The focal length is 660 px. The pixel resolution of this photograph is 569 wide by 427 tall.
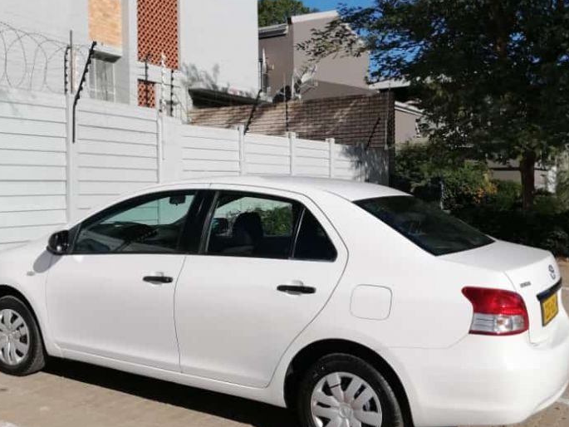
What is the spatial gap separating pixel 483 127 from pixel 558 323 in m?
8.76

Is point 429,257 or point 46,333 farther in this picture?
point 46,333

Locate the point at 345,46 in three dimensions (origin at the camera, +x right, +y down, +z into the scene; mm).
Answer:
(1450, -3956, 15576)

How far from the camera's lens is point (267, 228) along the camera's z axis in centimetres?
450

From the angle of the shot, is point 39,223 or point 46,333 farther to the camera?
point 39,223

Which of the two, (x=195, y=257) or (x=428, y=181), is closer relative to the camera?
(x=195, y=257)

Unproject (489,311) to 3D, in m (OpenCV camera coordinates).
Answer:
(1.07, 0.51, 3.45)

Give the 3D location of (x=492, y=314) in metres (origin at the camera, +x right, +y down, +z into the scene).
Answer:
(1.08, 0.53, 3.44)

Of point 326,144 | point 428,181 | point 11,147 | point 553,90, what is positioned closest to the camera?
point 11,147

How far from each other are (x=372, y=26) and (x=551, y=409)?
10169mm

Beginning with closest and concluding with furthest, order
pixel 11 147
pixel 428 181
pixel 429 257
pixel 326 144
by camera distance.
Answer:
pixel 429 257
pixel 11 147
pixel 326 144
pixel 428 181

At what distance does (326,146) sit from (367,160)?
5.81ft

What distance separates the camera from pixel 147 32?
17024 millimetres

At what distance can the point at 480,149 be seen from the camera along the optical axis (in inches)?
482

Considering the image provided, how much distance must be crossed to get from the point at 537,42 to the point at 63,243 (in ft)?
32.4

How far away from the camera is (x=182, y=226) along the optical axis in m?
4.46

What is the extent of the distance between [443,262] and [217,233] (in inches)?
59.4

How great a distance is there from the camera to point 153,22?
17.2 m

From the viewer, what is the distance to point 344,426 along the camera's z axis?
3.76m

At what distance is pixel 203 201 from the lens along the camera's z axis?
4.45 meters

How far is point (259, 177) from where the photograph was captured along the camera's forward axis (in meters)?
4.53

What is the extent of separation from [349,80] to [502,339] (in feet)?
89.9

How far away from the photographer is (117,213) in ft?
15.8
